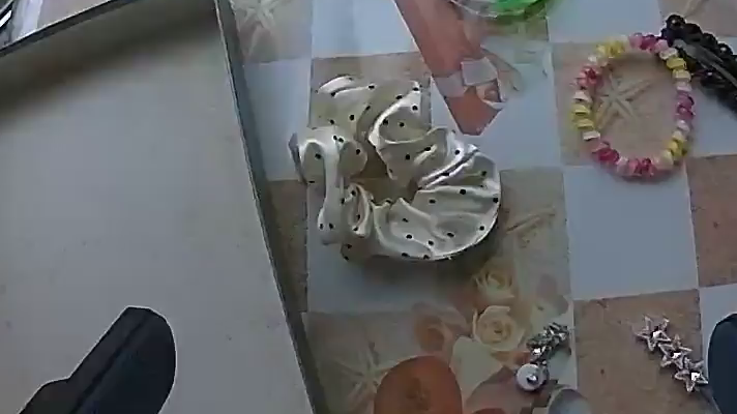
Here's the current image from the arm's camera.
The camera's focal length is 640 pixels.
Compared with the left side of the image, does the right side show less or more of the shallow grey tray at pixel (94, 177)? less
Looking at this photo, which side of the black beaded clip at pixel (715, 65) holds the cream scrunchie at pixel (433, 206), left or right? left
With pixel columns counted from the left edge, is the shallow grey tray at pixel (94, 177)'s column minus the centre column negative or positive? negative
If the image is rotated 180 degrees, which side of the cream scrunchie at pixel (433, 206) does the black beaded clip at pixel (715, 65) end up on: left or right? left
